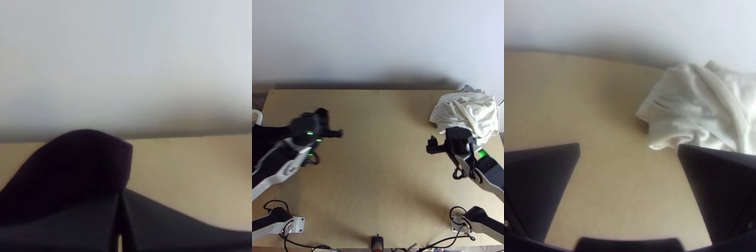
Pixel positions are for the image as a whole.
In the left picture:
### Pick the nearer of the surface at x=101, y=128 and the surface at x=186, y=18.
surface at x=186, y=18

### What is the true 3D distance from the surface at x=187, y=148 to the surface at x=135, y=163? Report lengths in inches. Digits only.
5.2

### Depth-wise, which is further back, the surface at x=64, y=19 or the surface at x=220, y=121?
surface at x=220, y=121

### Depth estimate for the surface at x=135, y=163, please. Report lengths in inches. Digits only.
18.6

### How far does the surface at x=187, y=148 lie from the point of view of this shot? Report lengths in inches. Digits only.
20.6

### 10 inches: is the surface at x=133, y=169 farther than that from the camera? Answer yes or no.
Yes.

